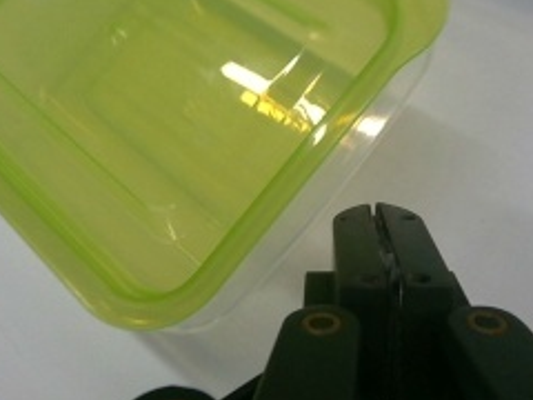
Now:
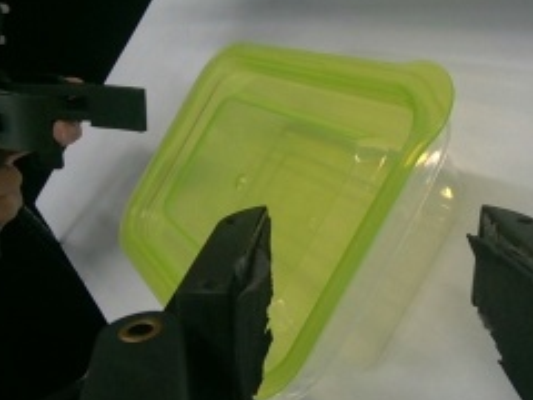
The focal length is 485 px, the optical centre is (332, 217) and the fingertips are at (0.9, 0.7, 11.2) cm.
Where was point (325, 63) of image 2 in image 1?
out of view
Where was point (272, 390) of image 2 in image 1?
[159, 321]
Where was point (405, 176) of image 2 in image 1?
[368, 100]
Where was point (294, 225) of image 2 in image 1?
[160, 105]
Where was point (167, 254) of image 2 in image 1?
out of view
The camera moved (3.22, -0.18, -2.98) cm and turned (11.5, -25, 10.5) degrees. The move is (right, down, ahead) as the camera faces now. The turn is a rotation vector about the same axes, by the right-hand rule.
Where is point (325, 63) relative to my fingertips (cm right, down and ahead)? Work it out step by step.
Same point in image 1: out of view, so can't triangulate
Depth: about 17.7 cm
Right of the camera = (x - centre x) * depth / focal length = (325 - 332) * 17.7 / 485 = -0.3 cm
Down from the camera = (y - centre y) * depth / focal length = (63 - 217) * 17.7 / 485 = -5.6 cm
Offset = (right, down, depth) - fingertips = (-0.3, -5.6, 17.7) - (0.9, 0.7, 11.2) = (-1.2, -6.3, 6.5) cm
Between the fingers? no
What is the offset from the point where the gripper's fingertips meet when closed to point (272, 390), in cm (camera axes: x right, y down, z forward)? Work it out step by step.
Same point in image 1: (159, 321)
Lens distortion: small
Without the rotation = (159, 321) rotated by (-11.5, 25, -10.5) degrees = (404, 433)
Disparity in x = 404 - 272 = 132 px
Pixels from centre = 404 - 332 = 72 px
Depth = (focal length * move right - pixels from centre * move ahead) / disparity = (485 * 3.22 - 72 * (-2.98)) / 132 = (1561.7 - (-214.56)) / 132 = 1776.26 / 132 = 13.5 cm
Right of the camera = (x - centre x) * depth / focal length = (272 - 332) * 13.5 / 485 = -1.7 cm
Down from the camera = (y - centre y) * depth / focal length = (390 - 217) * 13.5 / 485 = 4.8 cm
Offset = (right, down, depth) - fingertips = (-1.7, 4.8, 13.5) - (0.9, 0.7, 11.2) = (-2.6, 4.1, 2.3) cm
Between the fingers? no
